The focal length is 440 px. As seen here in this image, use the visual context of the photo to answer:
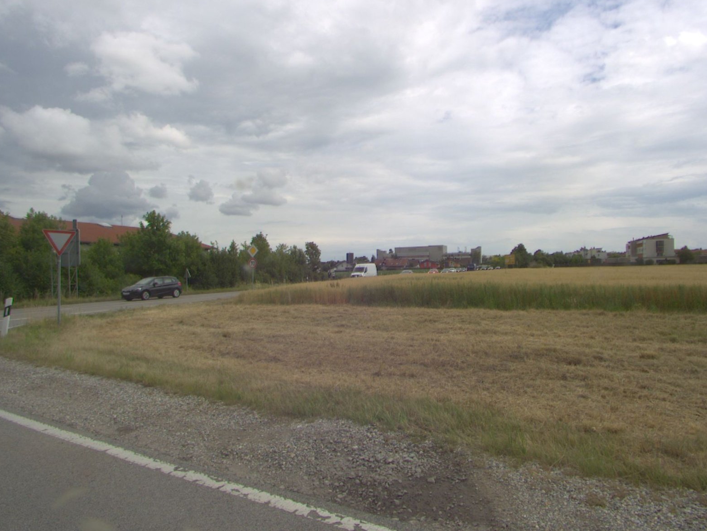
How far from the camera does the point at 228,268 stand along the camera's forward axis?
54.2 metres

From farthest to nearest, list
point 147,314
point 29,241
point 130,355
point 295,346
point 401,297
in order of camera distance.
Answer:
point 29,241
point 401,297
point 147,314
point 295,346
point 130,355

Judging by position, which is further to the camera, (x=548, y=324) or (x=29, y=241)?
(x=29, y=241)

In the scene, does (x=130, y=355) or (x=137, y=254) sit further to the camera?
(x=137, y=254)

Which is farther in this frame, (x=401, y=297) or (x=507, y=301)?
(x=401, y=297)

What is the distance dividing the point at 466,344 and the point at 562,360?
1942 mm

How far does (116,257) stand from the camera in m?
42.6

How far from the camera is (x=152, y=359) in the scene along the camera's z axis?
26.5 ft

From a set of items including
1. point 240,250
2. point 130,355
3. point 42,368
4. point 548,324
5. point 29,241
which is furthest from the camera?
point 240,250

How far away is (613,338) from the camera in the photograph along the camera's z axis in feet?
33.4

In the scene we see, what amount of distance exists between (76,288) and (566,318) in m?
38.2

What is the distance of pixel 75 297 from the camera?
98.8 feet

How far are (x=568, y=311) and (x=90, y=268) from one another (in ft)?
122

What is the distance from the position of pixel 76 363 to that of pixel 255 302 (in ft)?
43.9

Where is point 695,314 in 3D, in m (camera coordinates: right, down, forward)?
(10.77, 1.50, 14.02)

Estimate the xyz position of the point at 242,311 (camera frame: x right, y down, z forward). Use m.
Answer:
(-4.42, 1.77, 17.69)

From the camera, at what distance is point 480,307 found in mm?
17255

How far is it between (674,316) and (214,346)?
1385 centimetres

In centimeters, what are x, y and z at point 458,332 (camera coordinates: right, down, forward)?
(277, 169, 1174)

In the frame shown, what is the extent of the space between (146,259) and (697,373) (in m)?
46.7

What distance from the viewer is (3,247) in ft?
112

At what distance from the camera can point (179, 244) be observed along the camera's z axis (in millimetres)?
46801

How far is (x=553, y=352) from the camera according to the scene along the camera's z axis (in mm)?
8538
